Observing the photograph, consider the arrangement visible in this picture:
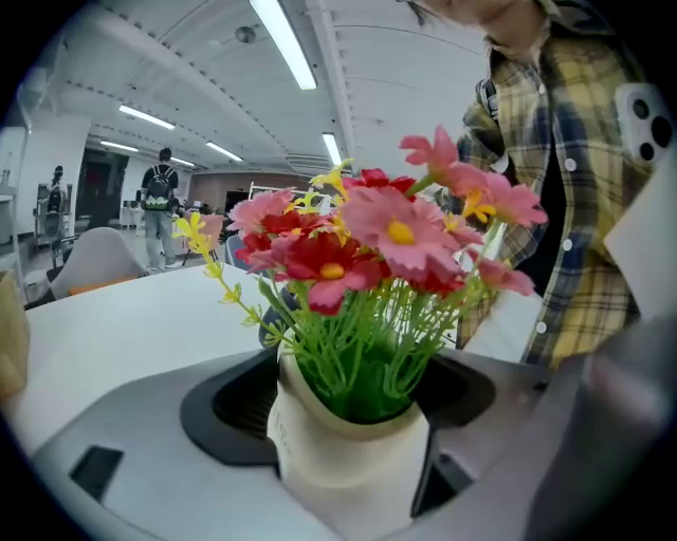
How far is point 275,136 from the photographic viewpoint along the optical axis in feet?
9.550

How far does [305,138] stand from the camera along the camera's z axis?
9.608 feet

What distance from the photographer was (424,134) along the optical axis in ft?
6.546

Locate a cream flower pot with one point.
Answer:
[341, 460]

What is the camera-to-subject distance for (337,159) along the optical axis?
9.747 ft

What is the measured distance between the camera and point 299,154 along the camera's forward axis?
3.690m

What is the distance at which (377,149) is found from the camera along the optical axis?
2861 millimetres

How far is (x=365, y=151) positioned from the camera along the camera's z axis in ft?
10.045

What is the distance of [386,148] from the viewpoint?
8.996 feet
